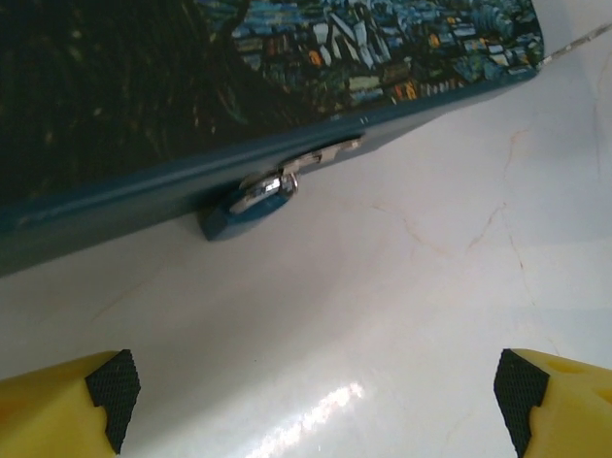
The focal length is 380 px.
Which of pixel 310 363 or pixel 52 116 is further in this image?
pixel 310 363

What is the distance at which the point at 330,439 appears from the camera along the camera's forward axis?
14.2 cm

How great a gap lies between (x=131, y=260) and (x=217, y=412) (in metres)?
0.057

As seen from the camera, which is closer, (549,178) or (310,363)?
(310,363)

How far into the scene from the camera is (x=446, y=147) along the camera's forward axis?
0.199m

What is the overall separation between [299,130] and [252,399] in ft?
0.330

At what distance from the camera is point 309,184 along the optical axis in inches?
6.08

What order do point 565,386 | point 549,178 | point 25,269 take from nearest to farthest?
point 565,386, point 25,269, point 549,178

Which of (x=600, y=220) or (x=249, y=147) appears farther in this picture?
(x=600, y=220)

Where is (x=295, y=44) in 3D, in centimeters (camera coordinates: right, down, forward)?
(-0.2, -3.4, 6.9)

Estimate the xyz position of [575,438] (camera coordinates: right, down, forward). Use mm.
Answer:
(48, 37, 67)

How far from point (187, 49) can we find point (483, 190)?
0.190 meters

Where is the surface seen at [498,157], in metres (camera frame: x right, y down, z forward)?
(0.112, -0.042, 0.221)

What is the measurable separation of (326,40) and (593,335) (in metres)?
0.269

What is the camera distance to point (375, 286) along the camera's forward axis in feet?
0.535

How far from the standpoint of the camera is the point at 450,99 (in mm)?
89

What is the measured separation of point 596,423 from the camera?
0.062 meters

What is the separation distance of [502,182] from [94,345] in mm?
214

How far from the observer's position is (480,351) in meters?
0.189

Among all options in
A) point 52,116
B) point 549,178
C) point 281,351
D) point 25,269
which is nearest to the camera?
point 52,116

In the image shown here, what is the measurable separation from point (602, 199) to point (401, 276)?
20.8 centimetres

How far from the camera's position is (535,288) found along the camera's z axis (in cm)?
22.0

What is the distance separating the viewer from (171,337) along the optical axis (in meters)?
0.121
